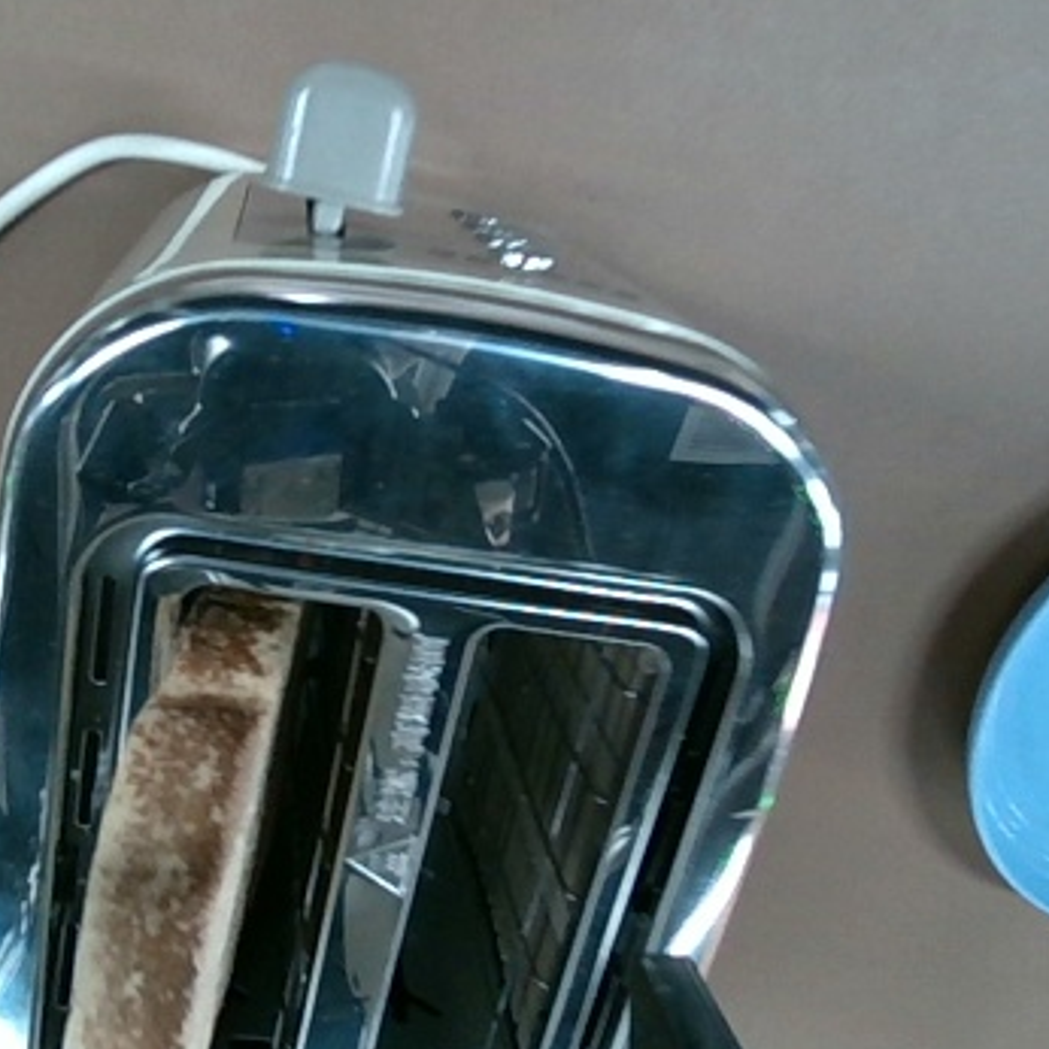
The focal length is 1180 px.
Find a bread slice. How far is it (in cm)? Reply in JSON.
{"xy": [189, 783], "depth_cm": 17.8}
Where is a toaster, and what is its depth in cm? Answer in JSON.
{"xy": [541, 510], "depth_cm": 19.7}
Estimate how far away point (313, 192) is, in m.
0.226
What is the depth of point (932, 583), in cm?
41.8
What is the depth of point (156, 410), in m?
0.188
